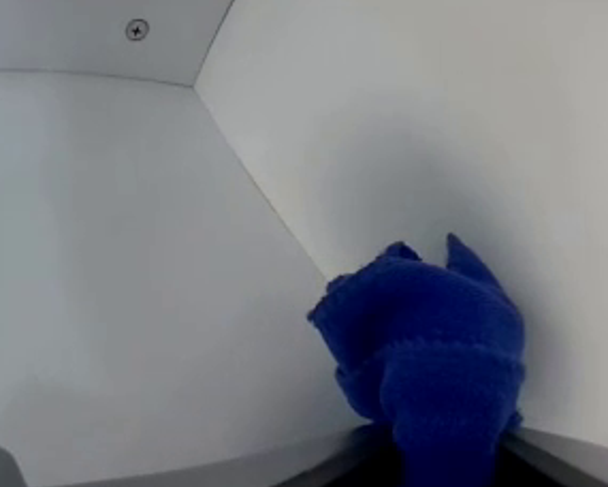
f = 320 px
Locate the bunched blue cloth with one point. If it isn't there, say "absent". column 423, row 342
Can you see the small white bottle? nope
